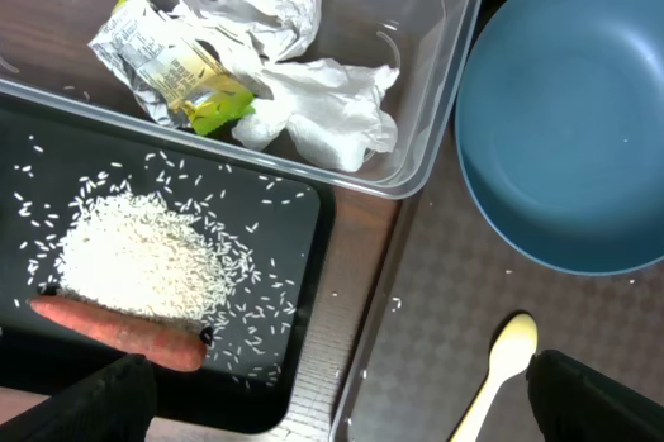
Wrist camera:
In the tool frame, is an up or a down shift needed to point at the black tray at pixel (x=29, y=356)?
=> Move the gripper down.
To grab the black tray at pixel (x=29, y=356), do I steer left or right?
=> Left for the black tray at pixel (x=29, y=356).
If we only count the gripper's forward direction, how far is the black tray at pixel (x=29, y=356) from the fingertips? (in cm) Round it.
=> Close to 16 cm.
